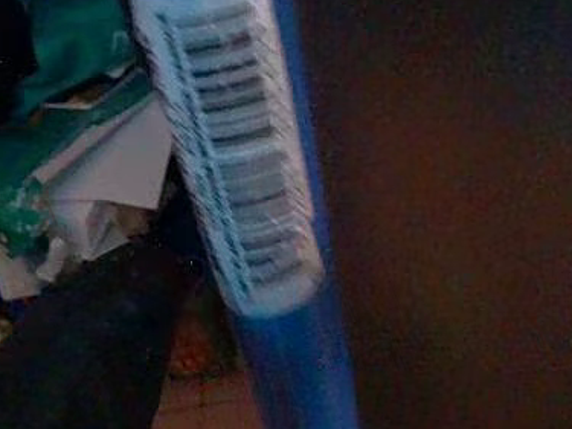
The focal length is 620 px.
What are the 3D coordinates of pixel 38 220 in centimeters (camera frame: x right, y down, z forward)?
(-19.7, 0.5, 51.5)

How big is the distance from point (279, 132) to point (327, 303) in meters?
0.032

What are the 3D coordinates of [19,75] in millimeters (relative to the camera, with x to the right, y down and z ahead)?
(-241, -125, 588)

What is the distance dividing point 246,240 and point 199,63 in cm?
2.5

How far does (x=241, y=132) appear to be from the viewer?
7.5cm

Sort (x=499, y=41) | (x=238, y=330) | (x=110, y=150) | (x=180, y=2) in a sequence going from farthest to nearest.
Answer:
1. (x=110, y=150)
2. (x=499, y=41)
3. (x=238, y=330)
4. (x=180, y=2)

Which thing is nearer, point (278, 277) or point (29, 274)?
point (278, 277)

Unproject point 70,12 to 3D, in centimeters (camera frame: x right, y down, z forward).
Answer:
(-19.8, -18.6, 60.0)

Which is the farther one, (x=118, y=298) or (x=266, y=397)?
(x=266, y=397)

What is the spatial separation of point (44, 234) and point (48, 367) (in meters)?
0.491

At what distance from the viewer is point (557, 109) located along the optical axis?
0.873 feet

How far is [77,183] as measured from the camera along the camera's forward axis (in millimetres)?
516

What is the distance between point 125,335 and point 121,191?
0.462 m

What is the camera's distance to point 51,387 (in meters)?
0.065

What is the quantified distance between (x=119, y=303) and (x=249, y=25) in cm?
3.7

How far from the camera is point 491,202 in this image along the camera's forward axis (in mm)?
301

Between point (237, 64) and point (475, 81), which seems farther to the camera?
point (475, 81)

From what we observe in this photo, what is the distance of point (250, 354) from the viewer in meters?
0.100

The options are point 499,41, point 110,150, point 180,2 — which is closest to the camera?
point 180,2

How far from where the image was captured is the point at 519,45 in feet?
0.801

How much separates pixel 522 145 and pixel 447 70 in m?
0.057

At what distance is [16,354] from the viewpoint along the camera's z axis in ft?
0.225

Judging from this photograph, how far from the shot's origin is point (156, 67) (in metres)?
0.075
